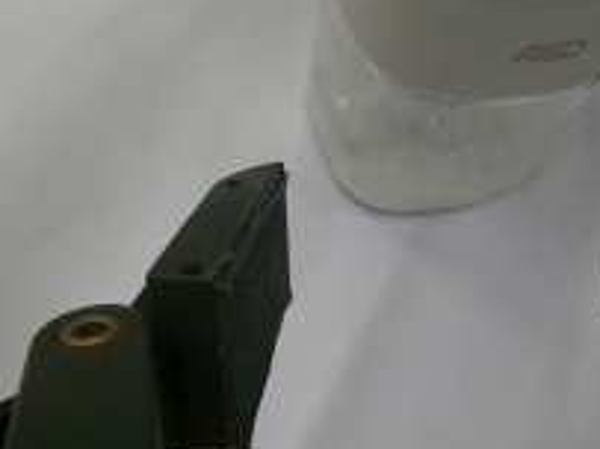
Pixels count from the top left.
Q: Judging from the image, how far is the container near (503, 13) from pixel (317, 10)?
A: roughly 11 cm
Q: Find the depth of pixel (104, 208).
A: roughly 21 cm
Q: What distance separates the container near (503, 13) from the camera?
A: roughly 15 cm
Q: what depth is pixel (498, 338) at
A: roughly 20 cm
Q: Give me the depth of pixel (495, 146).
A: roughly 22 cm
